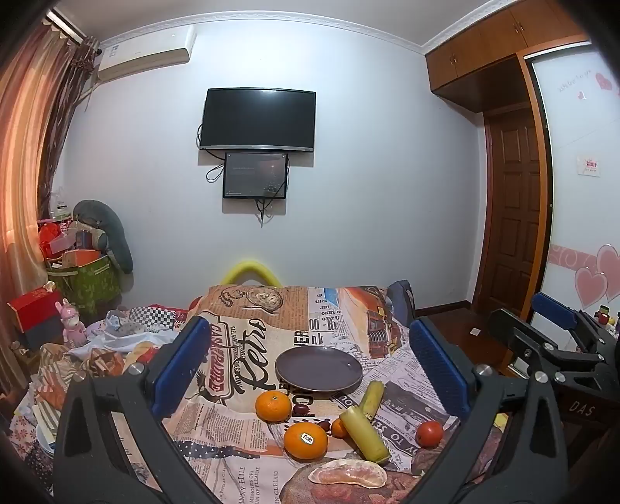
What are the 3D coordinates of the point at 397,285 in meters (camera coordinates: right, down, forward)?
(0.626, 0.259, 1.637)

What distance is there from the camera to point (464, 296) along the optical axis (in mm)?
2067

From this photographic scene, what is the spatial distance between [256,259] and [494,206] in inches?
83.18

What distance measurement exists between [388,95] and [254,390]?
1.976 m

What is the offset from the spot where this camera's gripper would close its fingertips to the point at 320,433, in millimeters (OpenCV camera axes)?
(14, 232, 141)

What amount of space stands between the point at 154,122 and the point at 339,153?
4.357 feet

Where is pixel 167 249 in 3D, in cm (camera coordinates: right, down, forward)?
(-95.5, 0.1, 138.4)

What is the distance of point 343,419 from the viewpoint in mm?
292

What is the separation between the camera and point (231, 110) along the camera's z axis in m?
1.253

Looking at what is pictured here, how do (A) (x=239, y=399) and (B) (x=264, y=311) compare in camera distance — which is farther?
(B) (x=264, y=311)

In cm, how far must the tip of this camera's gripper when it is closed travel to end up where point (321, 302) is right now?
70.5

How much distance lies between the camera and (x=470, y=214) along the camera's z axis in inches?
73.77

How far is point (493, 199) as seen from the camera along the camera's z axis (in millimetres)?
1701

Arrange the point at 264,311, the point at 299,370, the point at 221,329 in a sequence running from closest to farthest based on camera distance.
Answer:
the point at 299,370 → the point at 221,329 → the point at 264,311

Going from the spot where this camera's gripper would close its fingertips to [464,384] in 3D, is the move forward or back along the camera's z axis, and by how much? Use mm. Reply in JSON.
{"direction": "back", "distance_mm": 69}

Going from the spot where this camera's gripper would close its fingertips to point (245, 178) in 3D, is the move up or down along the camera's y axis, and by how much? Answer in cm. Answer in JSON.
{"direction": "up", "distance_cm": 46.4}

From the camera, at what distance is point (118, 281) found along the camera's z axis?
4.235 feet

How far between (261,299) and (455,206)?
186.9cm

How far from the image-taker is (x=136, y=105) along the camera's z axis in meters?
1.126

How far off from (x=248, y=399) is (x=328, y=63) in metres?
1.948

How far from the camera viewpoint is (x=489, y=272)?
1.779m

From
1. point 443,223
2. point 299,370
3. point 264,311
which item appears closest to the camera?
point 299,370

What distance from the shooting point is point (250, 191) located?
1373mm

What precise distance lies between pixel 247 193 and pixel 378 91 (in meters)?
1.254

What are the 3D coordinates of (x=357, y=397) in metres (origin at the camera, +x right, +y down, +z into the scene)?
(0.094, 0.295, 0.404)

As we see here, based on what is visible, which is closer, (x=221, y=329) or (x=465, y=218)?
(x=221, y=329)

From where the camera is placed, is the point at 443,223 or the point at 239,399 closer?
the point at 239,399
